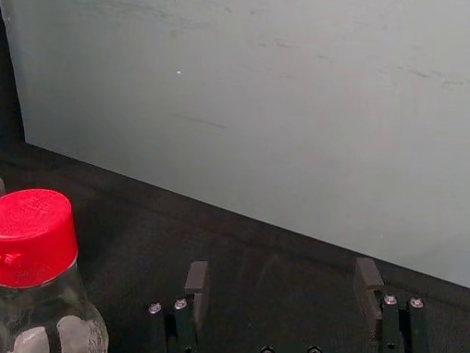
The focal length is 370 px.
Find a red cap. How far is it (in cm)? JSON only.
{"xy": [26, 239], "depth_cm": 12.0}
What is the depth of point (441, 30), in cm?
53.4
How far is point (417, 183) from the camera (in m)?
0.637
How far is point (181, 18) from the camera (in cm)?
64.7
